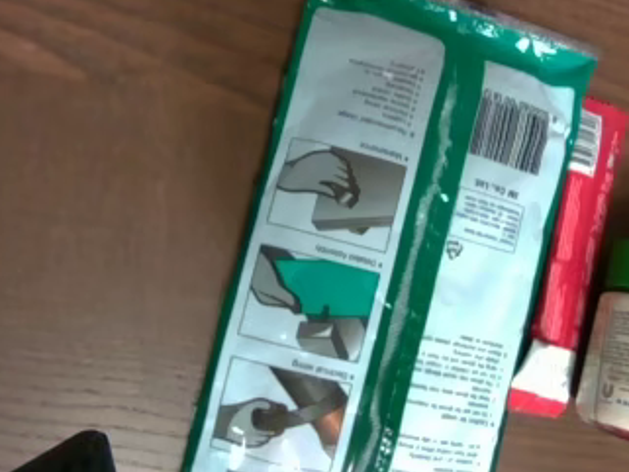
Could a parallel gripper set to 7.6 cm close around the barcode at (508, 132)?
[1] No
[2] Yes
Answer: 2
